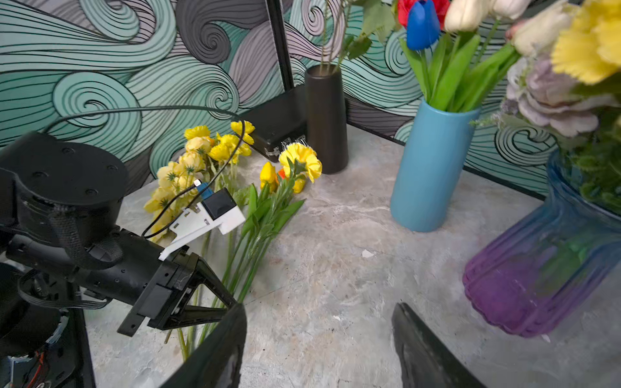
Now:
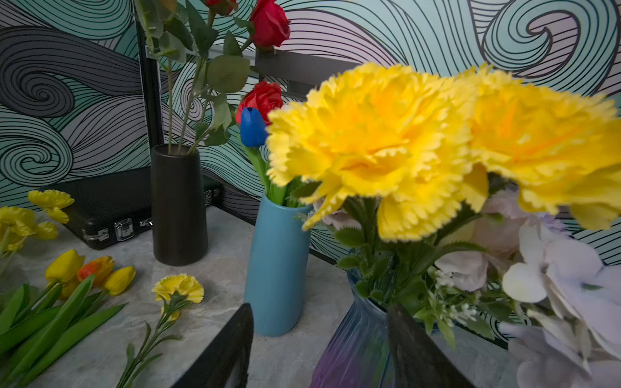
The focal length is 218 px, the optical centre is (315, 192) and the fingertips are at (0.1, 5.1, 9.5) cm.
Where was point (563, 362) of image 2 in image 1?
out of view
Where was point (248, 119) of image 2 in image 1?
[420, 16]
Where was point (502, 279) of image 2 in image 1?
out of view
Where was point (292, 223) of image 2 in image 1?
[456, 130]
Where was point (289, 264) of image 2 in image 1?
[445, 170]
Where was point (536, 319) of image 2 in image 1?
out of view
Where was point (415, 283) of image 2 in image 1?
out of view
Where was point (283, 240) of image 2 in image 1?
[443, 146]
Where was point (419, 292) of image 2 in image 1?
out of view
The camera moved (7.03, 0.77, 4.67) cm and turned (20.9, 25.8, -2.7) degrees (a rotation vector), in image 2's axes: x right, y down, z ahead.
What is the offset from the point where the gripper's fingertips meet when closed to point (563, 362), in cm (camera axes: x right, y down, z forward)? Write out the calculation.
Match in image 1: out of view, so can't triangulate
Estimated depth ≈ 10.9 cm
Right of the camera ≈ 12.4 cm
Down from the camera ≈ 8.0 cm
Offset = (right, down, depth) - fingertips = (12.4, 8.0, 10.9) - (0.1, 5.1, 9.5) = (12.3, 2.9, 1.4) cm
Would the fingertips close on that exact spot? no
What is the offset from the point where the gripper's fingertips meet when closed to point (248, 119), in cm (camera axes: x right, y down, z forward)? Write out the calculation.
Match in image 1: (420, 16)
Lens distortion: small
Corrected for the turn = (420, 16) rotated by (-20.9, -25.8, 2.7) degrees = (310, 133)
Shift in x = 310 - 248 = 62 px
Pixels from centre = 310 - 315 = -5 px
Depth = (focal length · move right - pixels from centre · move ahead) / shift = (218 · 7.03 - (-5) · 4.67) / 62 = (1532.54 - (-23.35)) / 62 = 1555.89 / 62 = 25.1 cm
Right of the camera ≈ -7.8 cm
Down from the camera ≈ -7.7 cm
Offset = (right, down, depth) - fingertips = (-7.8, -7.7, 25.1) - (0.1, 5.1, 9.5) = (-7.9, -12.8, 15.6) cm
Would the fingertips close on that exact spot? no
